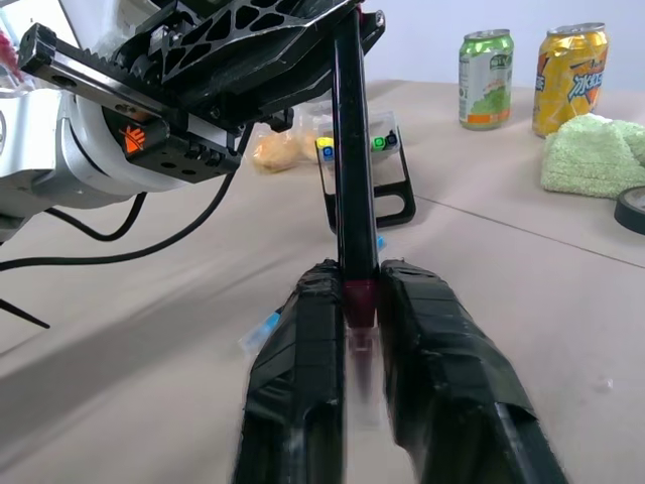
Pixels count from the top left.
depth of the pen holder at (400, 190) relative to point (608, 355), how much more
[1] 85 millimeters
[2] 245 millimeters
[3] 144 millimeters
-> [3]
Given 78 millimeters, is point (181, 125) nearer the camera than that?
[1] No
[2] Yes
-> [1]
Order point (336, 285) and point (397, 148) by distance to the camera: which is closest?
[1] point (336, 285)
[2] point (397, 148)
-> [1]
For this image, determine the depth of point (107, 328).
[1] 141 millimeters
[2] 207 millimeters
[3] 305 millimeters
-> [3]
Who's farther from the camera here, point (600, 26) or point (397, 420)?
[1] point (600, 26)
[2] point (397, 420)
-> [1]
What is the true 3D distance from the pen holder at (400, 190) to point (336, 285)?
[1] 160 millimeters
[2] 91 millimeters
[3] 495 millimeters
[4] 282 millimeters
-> [4]
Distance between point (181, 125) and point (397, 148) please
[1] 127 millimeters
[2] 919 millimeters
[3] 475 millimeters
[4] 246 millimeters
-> [4]
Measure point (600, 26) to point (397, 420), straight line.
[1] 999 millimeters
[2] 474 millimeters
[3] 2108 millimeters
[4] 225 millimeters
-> [2]
